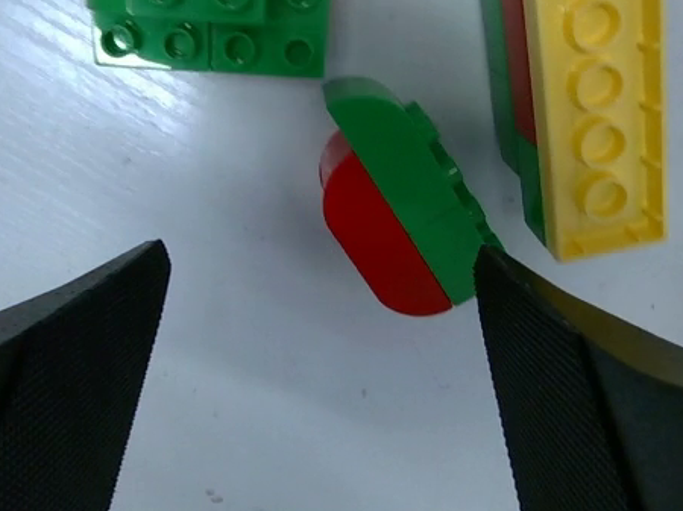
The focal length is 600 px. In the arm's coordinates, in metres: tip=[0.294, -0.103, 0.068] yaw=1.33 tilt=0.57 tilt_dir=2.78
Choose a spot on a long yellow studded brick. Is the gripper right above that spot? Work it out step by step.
Long yellow studded brick: at (598, 67)
Going straight down, the gripper lands at: (313, 179)
Offset right in the image ≈ 0.072 m
Offset up in the image ≈ 0.045 m
Image right, in the arm's axes = (cos(yaw), sin(yaw)) = (cos(1.33), sin(1.33)) = (0.238, 0.971)
Image up, in the arm's axes = (-sin(yaw), cos(yaw)) = (-0.971, 0.238)
Move = offset right × image right + offset up × image up = 0.072 × (0.238, 0.971) + 0.045 × (-0.971, 0.238) = (-0.027, 0.081) m
Target = tip + move = (0.294, -0.103) + (-0.027, 0.081) = (0.267, -0.022) m
Length of the move = √((-0.027)² + 0.081²) = 0.085 m
Lined up (within 0.02 m)? 0.085 ≥ 0.02, so no
